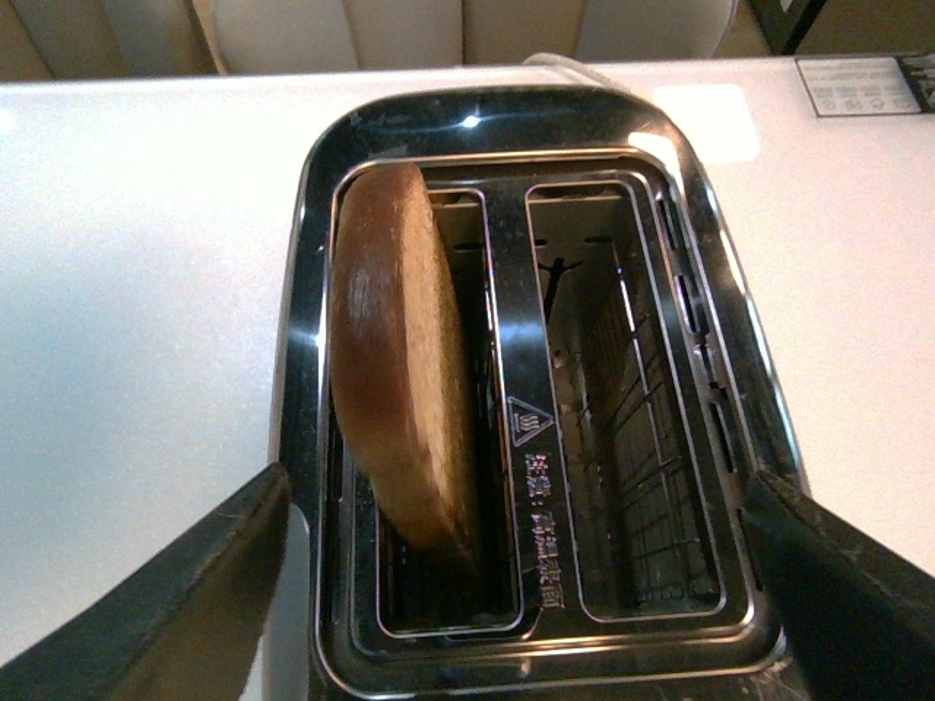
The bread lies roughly 4.2 cm from the fingertips.
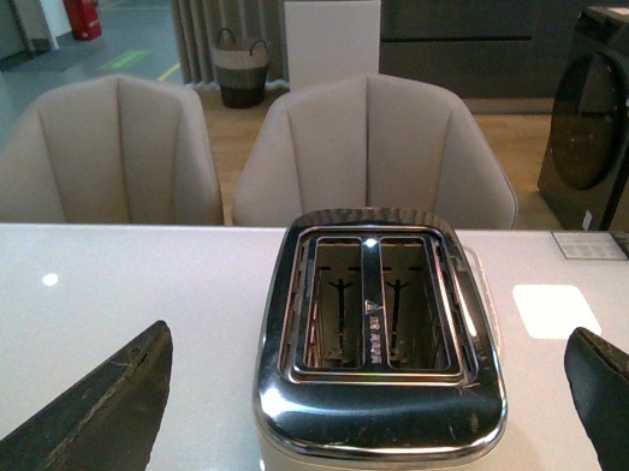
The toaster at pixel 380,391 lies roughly 19.1 cm from the fingertips.
